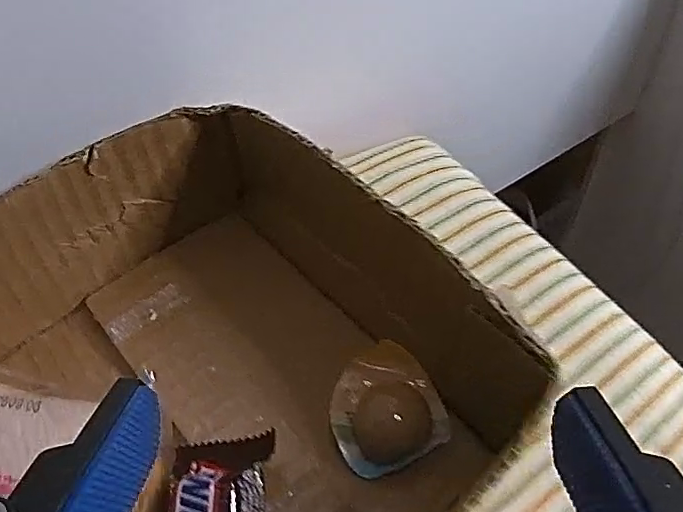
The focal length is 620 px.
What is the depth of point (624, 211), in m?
0.599
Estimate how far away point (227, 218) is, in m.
0.262
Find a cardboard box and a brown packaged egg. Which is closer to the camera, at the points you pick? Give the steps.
Cardboard box: at (205, 254), depth ≈ 24.9 cm
Brown packaged egg: at (388, 417), depth ≈ 19.5 cm
Depths: 19.5 < 24.9
Closer to the camera: brown packaged egg
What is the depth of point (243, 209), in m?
0.263
